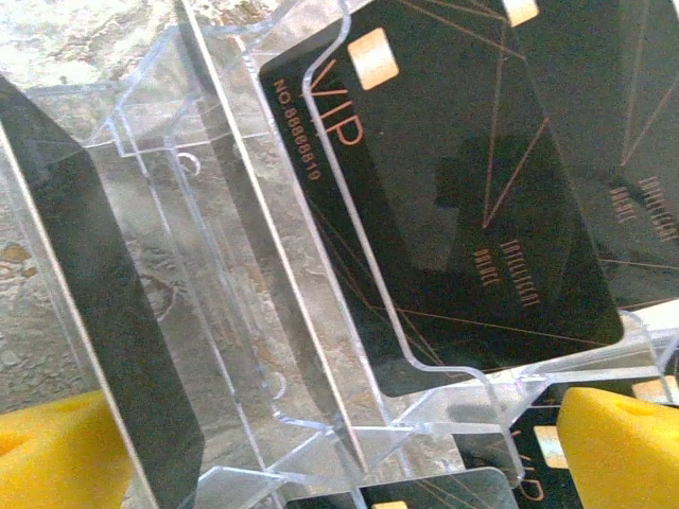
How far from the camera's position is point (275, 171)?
0.150 m

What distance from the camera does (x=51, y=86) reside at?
0.372ft

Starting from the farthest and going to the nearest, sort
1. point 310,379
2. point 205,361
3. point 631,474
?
1. point 310,379
2. point 205,361
3. point 631,474

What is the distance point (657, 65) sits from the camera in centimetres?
8.8

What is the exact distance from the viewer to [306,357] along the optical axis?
0.144 meters

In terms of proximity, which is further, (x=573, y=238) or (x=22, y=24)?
(x=22, y=24)

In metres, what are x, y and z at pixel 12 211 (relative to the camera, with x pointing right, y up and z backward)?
(-0.083, 0.011, -0.102)

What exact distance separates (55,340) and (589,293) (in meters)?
0.126

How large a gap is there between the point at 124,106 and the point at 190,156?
2.3 cm

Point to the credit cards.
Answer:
(456, 180)

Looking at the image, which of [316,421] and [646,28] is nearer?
[646,28]

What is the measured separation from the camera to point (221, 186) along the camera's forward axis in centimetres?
13.8

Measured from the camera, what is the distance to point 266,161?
0.489ft

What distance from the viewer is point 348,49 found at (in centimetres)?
9.8

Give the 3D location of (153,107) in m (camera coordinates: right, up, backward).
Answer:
(-0.060, 0.046, -0.129)

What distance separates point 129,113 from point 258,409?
99 millimetres

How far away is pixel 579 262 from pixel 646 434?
0.115ft

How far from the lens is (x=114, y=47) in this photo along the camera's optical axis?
0.126 m
